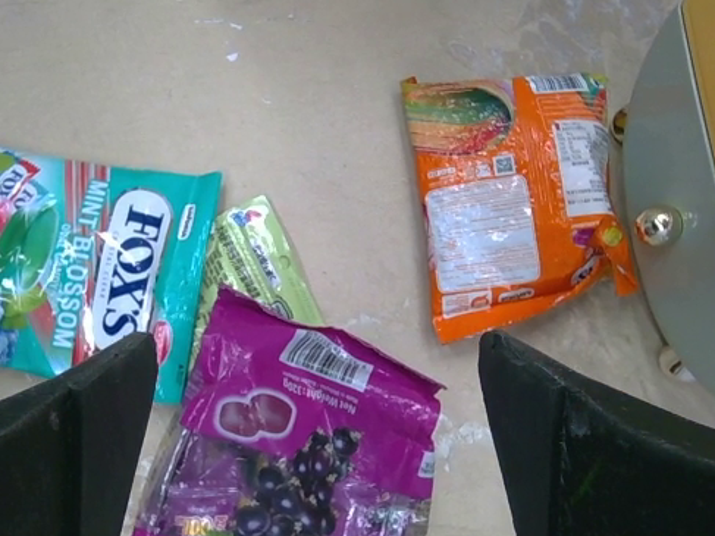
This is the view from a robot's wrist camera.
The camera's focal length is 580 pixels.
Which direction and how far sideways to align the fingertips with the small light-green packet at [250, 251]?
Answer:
The lateral shift required before the jaws line up with the small light-green packet at [250, 251] is 40 millimetres to the left.
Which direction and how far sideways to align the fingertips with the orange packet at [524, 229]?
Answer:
The lateral shift required before the jaws line up with the orange packet at [524, 229] is 119 millimetres to the right.
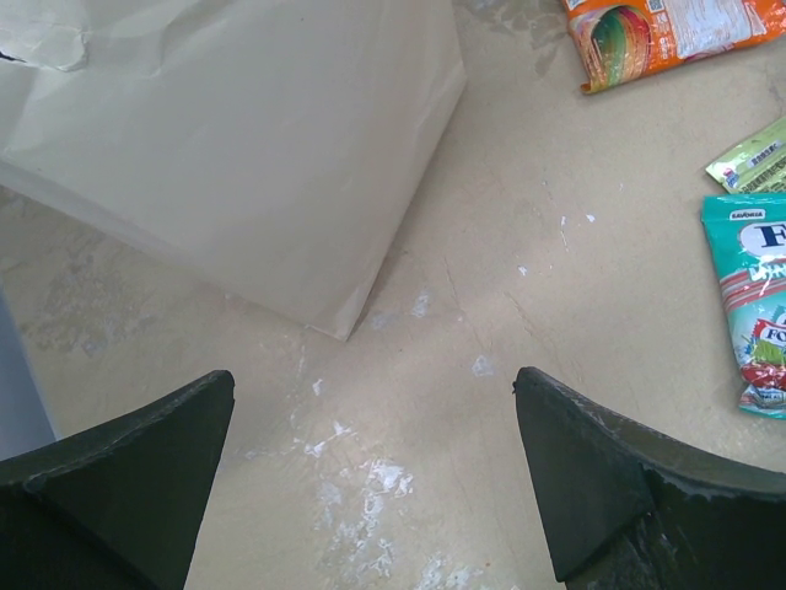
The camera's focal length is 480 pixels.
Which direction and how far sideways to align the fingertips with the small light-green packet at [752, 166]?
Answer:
The lateral shift required before the jaws line up with the small light-green packet at [752, 166] is 291 millimetres to the right.
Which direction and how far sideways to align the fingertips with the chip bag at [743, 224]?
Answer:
The lateral shift required before the jaws line up with the chip bag at [743, 224] is 272 millimetres to the right.
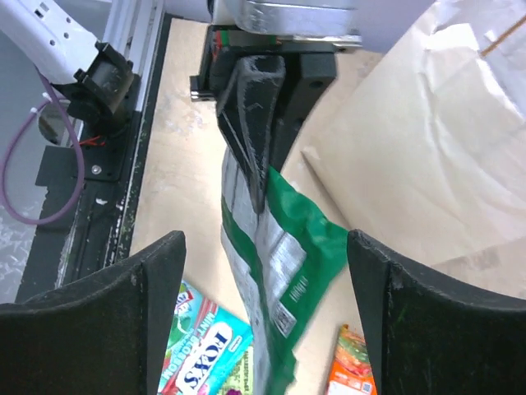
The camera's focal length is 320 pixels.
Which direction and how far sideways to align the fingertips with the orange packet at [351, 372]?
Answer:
The lateral shift required before the jaws line up with the orange packet at [351, 372] is 117 millimetres to the right.
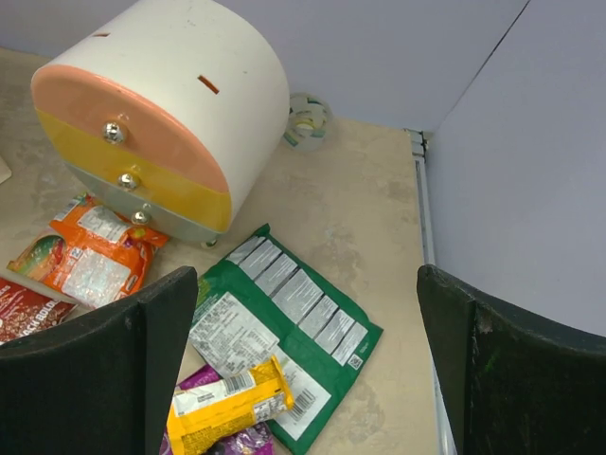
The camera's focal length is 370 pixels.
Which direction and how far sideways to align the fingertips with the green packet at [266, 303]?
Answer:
The lateral shift required before the jaws line up with the green packet at [266, 303] is 54 millimetres to the left.
